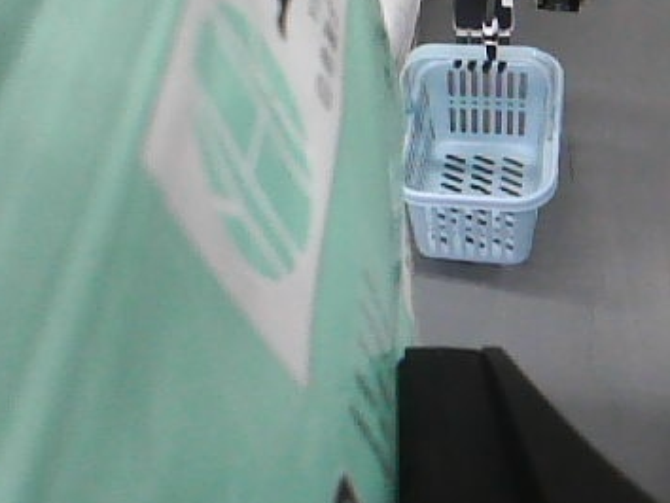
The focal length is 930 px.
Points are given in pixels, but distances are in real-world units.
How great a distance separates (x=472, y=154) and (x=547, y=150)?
25.7 centimetres

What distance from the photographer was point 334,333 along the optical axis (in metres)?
0.095

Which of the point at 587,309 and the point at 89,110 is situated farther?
the point at 587,309

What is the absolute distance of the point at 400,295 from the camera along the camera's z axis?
12.5 centimetres

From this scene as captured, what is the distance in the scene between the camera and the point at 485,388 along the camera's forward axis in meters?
0.108

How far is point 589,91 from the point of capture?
5.798 ft

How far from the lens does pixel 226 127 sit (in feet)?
0.260

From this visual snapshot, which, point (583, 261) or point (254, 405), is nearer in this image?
point (254, 405)

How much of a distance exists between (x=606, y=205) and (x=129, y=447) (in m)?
1.595

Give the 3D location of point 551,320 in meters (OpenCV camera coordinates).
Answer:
(0.328, 0.104, 1.436)

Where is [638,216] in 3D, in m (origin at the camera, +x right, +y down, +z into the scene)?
(0.508, -0.059, 1.574)

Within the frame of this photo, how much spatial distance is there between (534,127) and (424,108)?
0.191 m

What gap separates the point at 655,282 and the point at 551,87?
353mm

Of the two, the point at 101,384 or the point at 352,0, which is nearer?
the point at 101,384

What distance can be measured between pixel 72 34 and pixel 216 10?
14 mm

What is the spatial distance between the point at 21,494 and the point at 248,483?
20 millimetres

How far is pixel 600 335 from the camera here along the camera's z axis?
1.423 meters

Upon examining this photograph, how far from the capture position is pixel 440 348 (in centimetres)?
12.3

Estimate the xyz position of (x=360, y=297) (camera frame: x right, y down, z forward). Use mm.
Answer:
(3, 5, 104)

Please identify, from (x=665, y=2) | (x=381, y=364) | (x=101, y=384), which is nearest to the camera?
(x=101, y=384)

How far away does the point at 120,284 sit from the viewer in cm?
6.6

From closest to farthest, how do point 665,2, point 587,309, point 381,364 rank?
point 381,364, point 587,309, point 665,2

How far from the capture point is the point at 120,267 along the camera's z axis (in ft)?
0.218
